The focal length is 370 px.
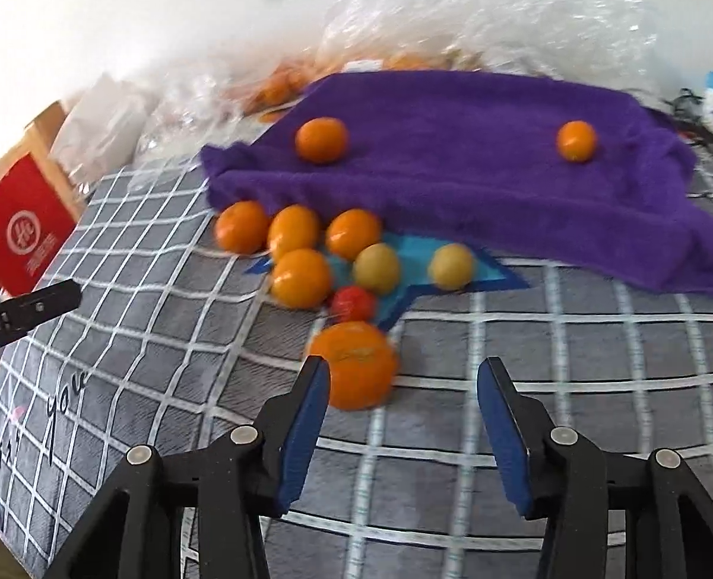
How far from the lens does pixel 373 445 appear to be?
15.3 cm

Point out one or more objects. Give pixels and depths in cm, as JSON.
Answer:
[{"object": "purple towel", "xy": [485, 177], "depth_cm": 24.7}, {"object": "big orange", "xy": [358, 363], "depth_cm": 15.4}]

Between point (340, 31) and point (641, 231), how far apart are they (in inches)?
16.78

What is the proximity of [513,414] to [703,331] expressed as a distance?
0.166 meters

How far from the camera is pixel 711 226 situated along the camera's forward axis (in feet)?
0.439

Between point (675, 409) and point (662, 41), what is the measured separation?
51.2 centimetres

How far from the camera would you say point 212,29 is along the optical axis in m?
0.462

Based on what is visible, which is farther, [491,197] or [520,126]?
[520,126]

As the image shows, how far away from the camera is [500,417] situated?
0.082 metres

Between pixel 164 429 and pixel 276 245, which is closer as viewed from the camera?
pixel 164 429

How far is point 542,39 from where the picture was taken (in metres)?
0.312

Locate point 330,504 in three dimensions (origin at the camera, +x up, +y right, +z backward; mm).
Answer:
(-93, -14, -139)

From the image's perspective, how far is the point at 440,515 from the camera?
0.125m

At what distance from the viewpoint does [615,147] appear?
0.788 ft

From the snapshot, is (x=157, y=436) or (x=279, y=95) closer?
(x=157, y=436)

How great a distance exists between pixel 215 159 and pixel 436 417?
240 millimetres

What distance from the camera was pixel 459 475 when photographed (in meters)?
0.135

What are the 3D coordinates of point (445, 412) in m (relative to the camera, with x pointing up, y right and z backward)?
(-0.056, 0.039, -0.156)
